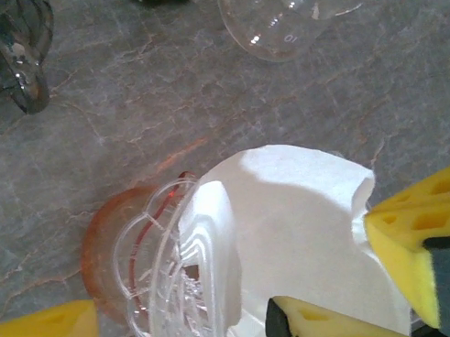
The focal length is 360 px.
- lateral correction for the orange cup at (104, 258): Left: 5.7 cm.
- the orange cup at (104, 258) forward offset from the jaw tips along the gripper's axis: 14.7 cm.
